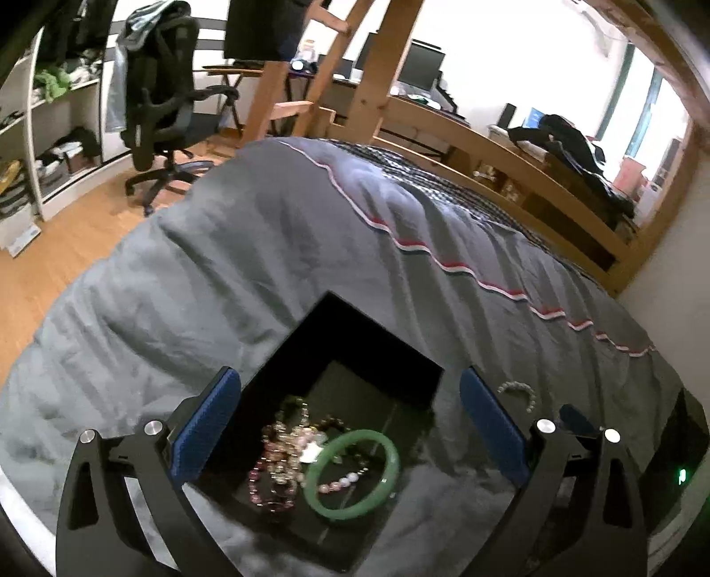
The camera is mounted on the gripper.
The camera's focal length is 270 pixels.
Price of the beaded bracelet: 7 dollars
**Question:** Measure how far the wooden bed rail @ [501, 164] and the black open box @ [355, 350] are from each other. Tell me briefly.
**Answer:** 29.2 inches or so.

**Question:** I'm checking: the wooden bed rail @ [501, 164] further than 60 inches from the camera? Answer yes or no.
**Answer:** No

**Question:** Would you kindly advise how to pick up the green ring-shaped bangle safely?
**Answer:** Please grip its rim gently and lift it slowly, as it could be brittle and other jewellery may be tangled with it.

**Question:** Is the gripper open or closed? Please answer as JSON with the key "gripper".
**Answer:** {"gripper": "open"}

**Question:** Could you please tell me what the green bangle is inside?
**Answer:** The green bangle is in the open black box.

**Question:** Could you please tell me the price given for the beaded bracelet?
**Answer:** 7 dollars

